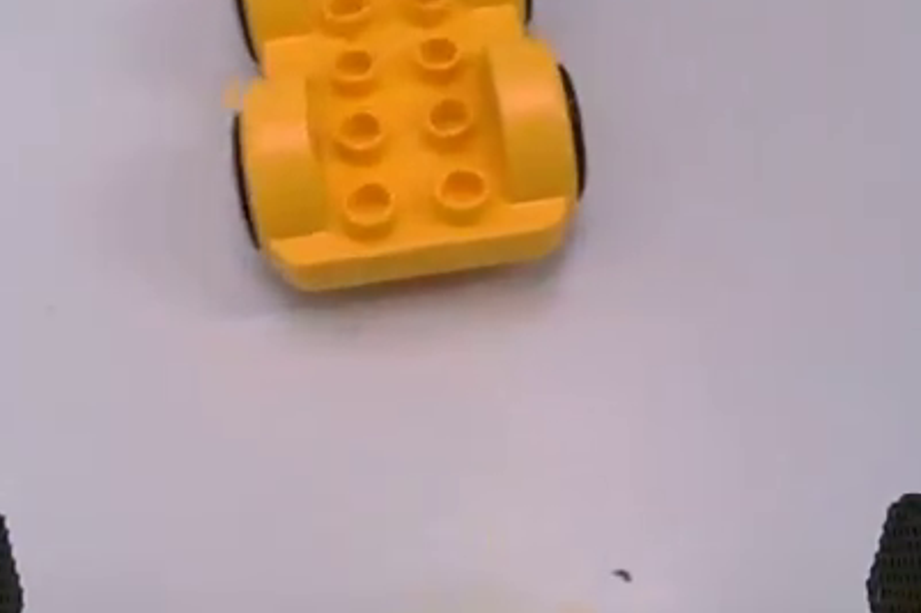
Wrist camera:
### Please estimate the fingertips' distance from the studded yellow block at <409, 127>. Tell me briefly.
Distance is 89 millimetres.

